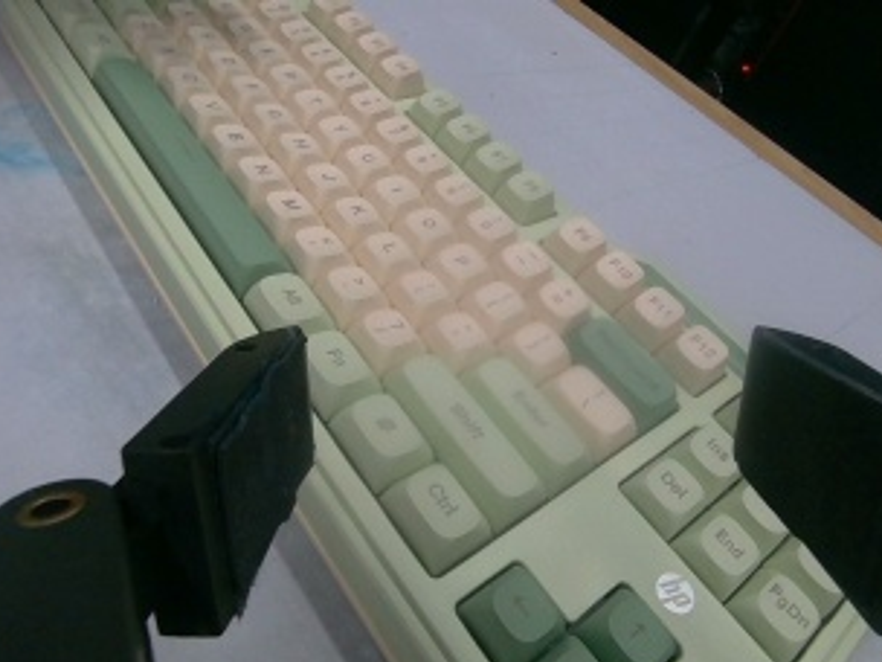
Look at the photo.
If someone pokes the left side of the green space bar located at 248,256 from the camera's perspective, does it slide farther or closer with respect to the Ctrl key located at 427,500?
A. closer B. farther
A
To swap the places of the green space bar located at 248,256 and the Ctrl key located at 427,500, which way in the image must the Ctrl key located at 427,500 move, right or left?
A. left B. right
A
